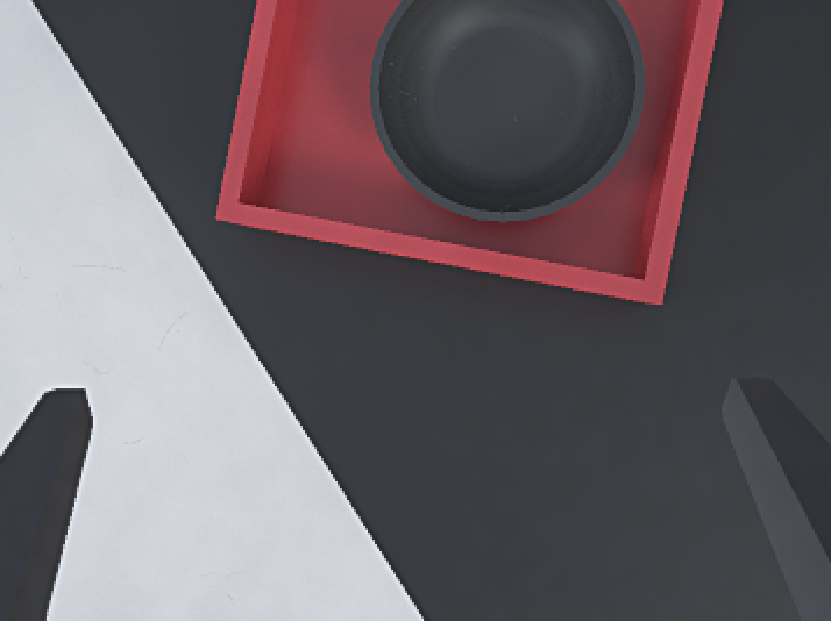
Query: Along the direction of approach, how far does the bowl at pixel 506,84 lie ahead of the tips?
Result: Roughly 197mm ahead of the tips.
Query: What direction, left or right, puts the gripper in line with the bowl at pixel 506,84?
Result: I'd say right.
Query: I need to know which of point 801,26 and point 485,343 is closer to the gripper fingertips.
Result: Point 485,343 is closer.
